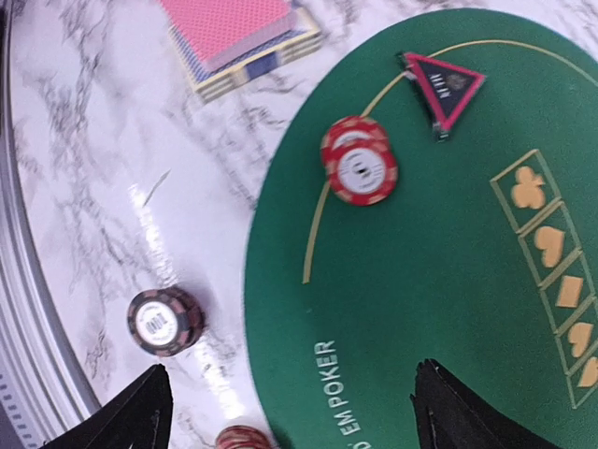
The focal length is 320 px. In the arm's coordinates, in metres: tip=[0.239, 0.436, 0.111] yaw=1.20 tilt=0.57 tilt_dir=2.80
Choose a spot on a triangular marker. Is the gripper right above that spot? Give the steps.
Triangular marker: pixel (447, 86)
Going straight down, the gripper lands at: (296, 325)
Error right in the picture ~ 0.104 m
Error up in the picture ~ 0.152 m
Picture right, in the arm's axes = (cos(yaw), sin(yaw)) = (cos(1.20), sin(1.20)) = (0.362, 0.932)
Picture up, in the arm's axes = (-sin(yaw), cos(yaw)) = (-0.932, 0.362)
Move = error right * picture right + error up * picture up = 0.104 * (0.362, 0.932) + 0.152 * (-0.932, 0.362) = (-0.104, 0.152) m
Goal = tip + move = (0.239, 0.436) + (-0.104, 0.152) = (0.135, 0.588) m
Distance to move = sqrt((-0.104)**2 + 0.152**2) = 0.184 m
Lined up (within 0.02 m)? 0.184 >= 0.02, so no
